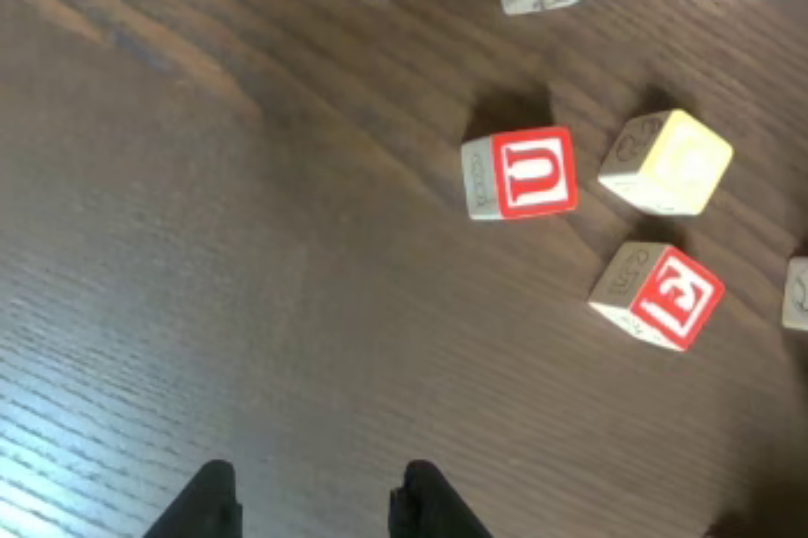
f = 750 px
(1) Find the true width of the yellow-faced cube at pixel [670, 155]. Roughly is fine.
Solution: Roughly 0.04 m.
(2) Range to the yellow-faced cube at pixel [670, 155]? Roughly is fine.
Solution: 0.27 m from the camera.
